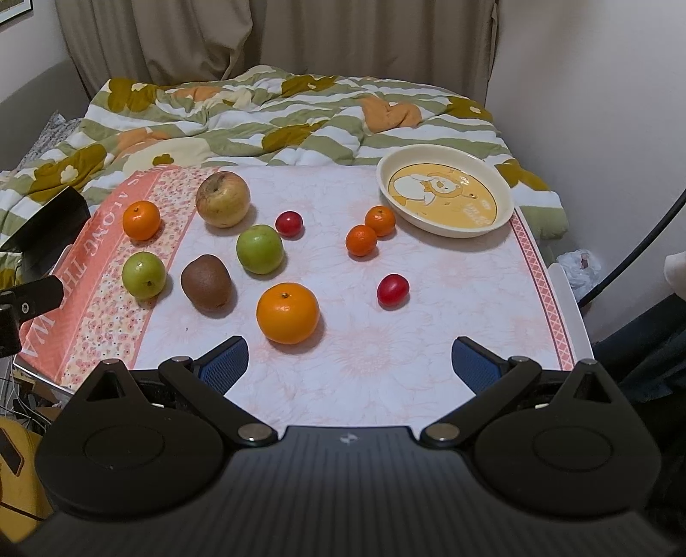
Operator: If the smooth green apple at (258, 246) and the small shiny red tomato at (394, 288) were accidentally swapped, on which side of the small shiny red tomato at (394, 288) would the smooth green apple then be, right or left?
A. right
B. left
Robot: A
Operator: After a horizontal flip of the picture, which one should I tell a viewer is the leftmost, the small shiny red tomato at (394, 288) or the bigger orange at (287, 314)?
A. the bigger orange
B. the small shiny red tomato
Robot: B
